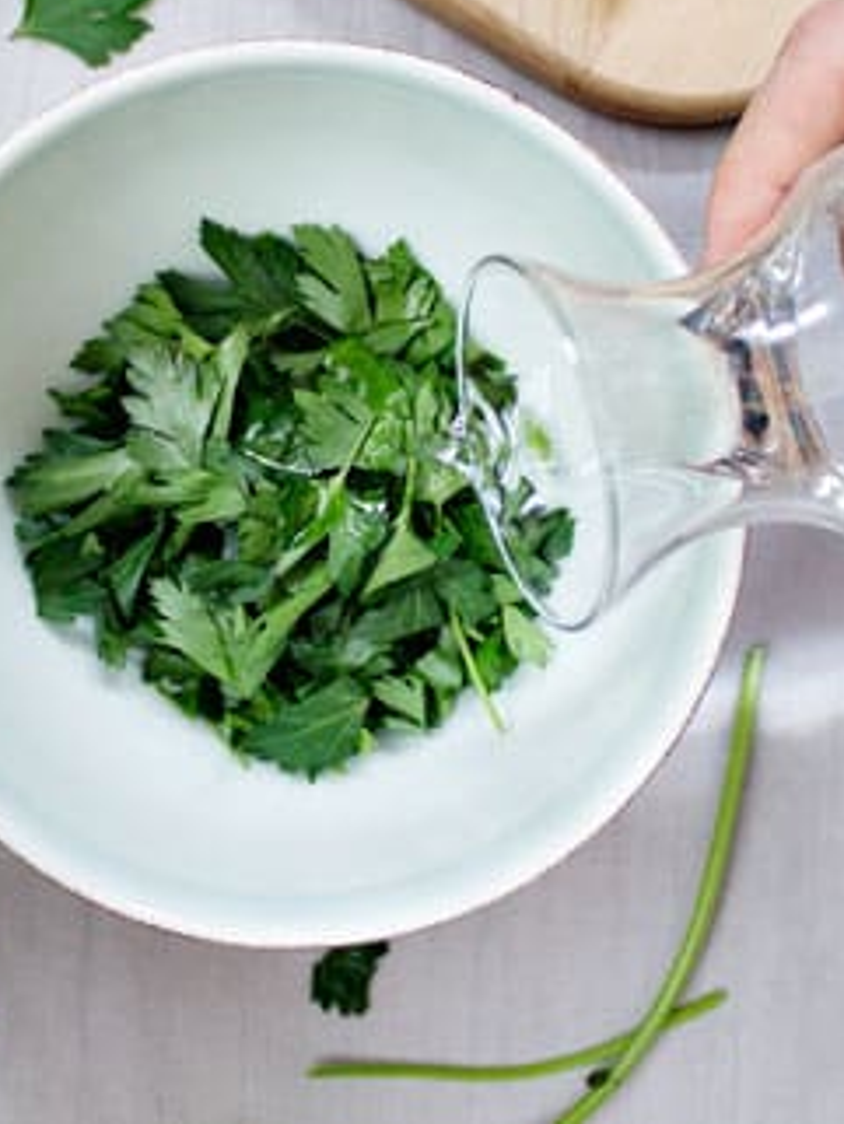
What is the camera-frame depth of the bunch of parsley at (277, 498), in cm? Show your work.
Edge pixels: (305, 223), (305, 780)
Physical size across the view ≈ 10.0 cm
Size in pixels = 780 − 223 = 557 px
Focal length ≈ 3280 px
Depth = focal length × physical size / size in pixels = 3280 × 10.0 / 557 = 58.9 cm
